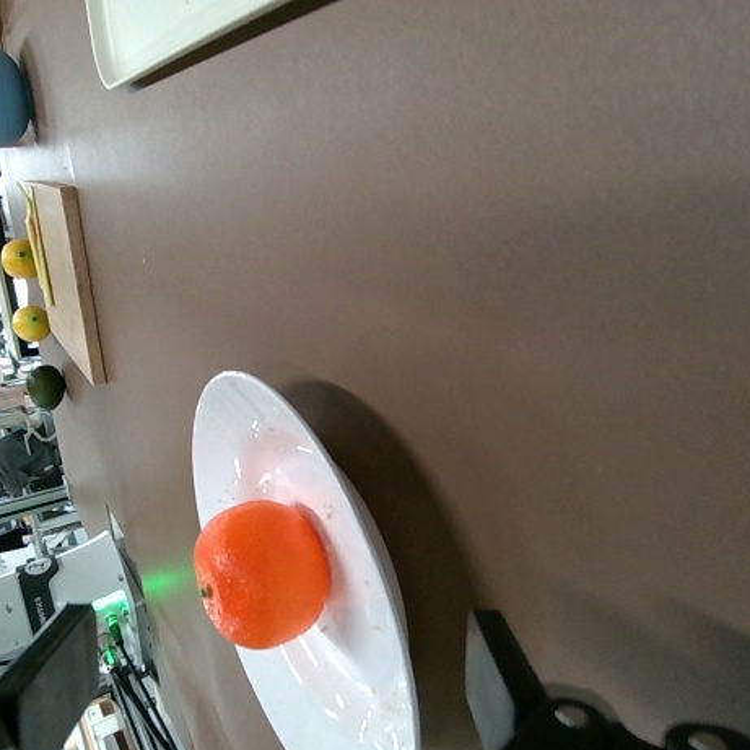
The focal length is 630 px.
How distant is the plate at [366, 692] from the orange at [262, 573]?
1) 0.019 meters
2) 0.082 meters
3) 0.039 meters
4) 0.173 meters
2
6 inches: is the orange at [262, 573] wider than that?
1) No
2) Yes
1
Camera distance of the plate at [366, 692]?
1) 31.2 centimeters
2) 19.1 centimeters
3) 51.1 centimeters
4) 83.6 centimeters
1
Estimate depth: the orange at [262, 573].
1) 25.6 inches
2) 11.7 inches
2
